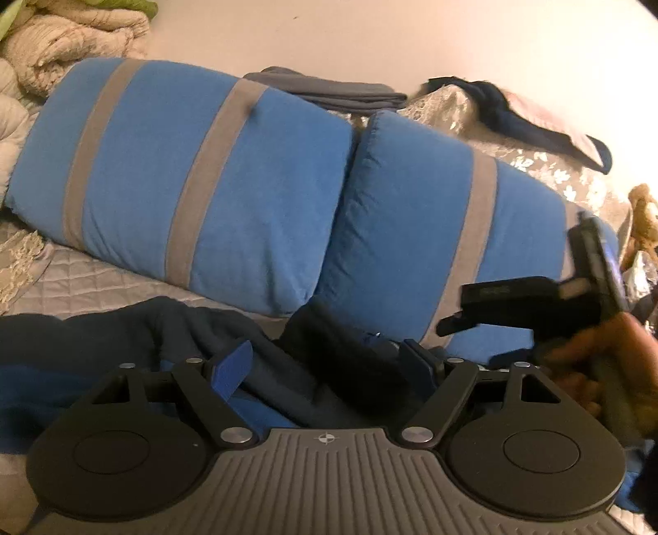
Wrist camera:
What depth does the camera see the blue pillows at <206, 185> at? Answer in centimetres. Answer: 37.1
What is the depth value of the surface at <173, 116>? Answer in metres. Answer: 0.348
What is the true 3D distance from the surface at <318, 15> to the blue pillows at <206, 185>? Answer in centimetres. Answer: 60.5
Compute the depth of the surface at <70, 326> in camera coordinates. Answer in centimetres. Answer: 25.6
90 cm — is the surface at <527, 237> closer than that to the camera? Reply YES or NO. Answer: YES
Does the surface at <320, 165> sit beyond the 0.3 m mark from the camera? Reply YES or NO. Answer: YES
